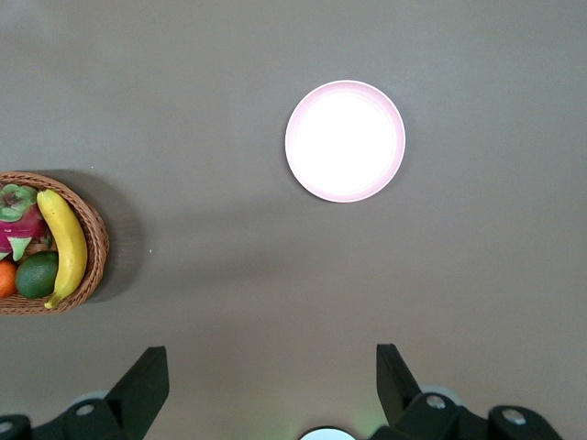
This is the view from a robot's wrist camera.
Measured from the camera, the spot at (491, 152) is fifty-nine centimetres away.
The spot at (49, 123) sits sixty-one centimetres from the camera.
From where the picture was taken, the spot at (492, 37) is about fifty-six centimetres away.
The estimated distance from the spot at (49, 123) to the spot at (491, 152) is seventy-six centimetres.
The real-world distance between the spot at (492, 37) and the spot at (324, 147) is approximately thirty-two centimetres.
